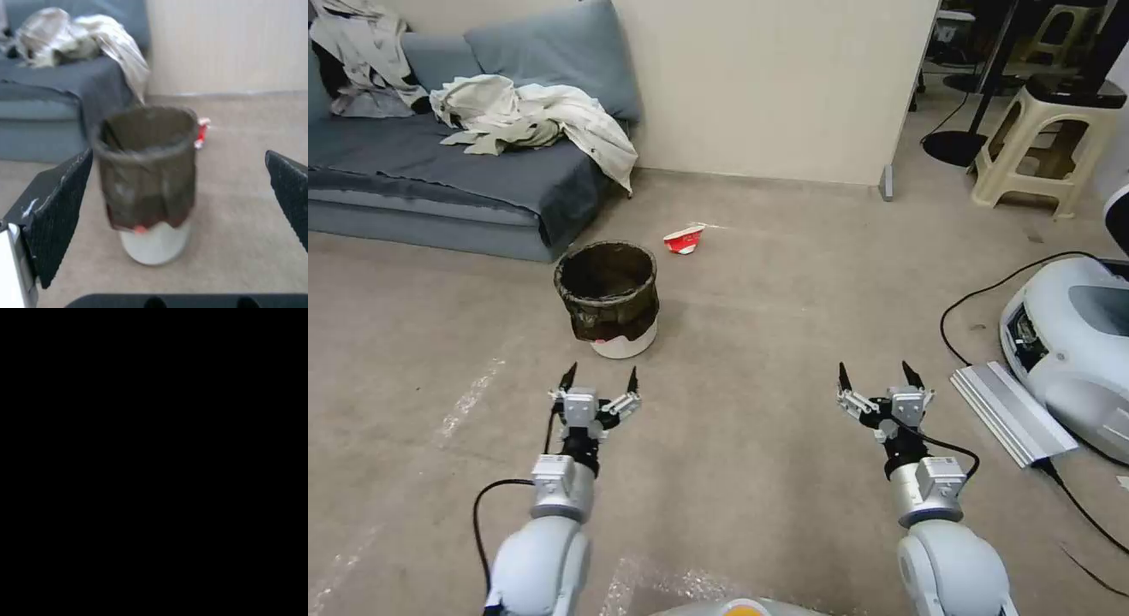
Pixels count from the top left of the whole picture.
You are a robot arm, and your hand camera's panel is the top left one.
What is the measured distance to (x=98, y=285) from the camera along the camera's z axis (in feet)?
1.601

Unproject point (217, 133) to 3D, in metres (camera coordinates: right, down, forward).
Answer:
(0.304, -0.074, 1.005)

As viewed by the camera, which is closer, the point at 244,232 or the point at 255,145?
the point at 244,232

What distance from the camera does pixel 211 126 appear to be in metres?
1.069

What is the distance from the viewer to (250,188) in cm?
69.3

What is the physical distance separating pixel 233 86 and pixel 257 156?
0.647 meters

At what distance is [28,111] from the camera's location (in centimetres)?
84.5

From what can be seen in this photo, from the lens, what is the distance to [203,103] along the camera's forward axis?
131.2cm

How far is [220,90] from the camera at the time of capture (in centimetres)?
139.3

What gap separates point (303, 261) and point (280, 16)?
110.7 cm

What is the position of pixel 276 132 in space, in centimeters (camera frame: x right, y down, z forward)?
(55.8, -7.4, 95.5)

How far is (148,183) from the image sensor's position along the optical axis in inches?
15.56

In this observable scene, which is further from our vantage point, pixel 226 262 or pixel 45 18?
pixel 45 18

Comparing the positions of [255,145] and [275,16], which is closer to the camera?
[255,145]

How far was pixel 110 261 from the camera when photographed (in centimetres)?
53.4

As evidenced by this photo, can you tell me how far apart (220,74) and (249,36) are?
0.225 metres

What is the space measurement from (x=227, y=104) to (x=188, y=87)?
295 millimetres
